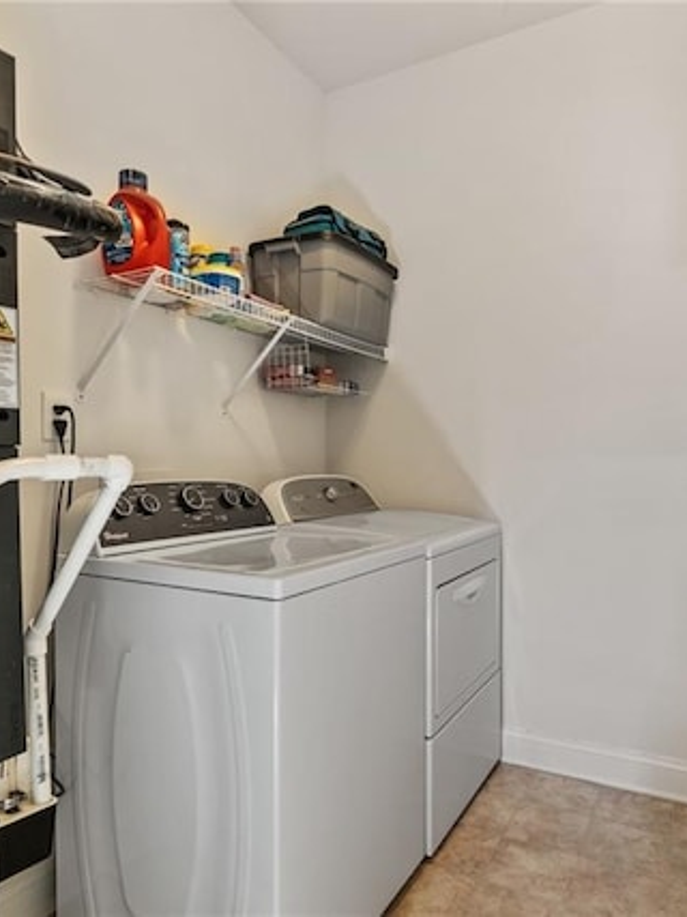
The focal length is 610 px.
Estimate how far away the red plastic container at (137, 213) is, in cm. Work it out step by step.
Endpoints: (134, 168), (134, 273)
Physical size ≈ 25.9 cm
Size in pixels = 273 − 168 = 105 px
Depth = focal length × physical size ÷ size in pixels = 610 × 25.9 ÷ 105 = 150.5 cm
